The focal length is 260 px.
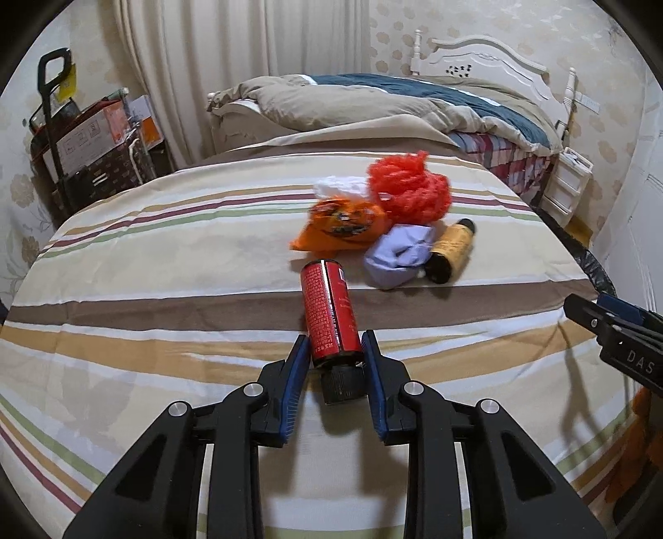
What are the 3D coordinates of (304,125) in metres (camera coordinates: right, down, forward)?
(-0.061, -0.328, 0.474)

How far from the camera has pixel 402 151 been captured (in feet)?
1.058

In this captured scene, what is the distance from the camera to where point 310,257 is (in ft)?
0.596

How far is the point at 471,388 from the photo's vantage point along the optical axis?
0.376 feet

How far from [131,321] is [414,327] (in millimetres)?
196

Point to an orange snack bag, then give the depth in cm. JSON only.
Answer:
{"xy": [342, 226], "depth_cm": 15.8}

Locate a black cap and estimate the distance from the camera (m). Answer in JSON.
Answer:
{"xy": [344, 384], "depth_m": 0.101}

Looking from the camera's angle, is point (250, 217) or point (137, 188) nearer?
point (250, 217)

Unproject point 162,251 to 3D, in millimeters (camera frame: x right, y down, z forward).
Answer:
(-154, -24, 192)

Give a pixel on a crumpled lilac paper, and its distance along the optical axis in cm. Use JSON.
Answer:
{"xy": [400, 255], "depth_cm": 16.0}

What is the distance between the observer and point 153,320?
14.4cm

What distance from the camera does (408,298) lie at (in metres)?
0.156

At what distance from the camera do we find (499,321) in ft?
0.463

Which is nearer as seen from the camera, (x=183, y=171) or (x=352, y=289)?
(x=352, y=289)

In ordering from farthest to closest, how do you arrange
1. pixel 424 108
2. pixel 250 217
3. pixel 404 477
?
pixel 424 108 > pixel 250 217 > pixel 404 477

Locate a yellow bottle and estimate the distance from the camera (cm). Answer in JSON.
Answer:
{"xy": [452, 251], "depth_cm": 15.3}

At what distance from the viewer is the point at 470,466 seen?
53mm

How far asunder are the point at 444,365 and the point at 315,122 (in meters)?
0.499

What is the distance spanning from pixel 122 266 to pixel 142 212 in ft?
0.327

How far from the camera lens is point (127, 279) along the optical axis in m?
0.170

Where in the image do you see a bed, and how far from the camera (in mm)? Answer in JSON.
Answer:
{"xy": [389, 97], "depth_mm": 418}

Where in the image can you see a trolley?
(83, 141)

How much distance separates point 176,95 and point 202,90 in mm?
188
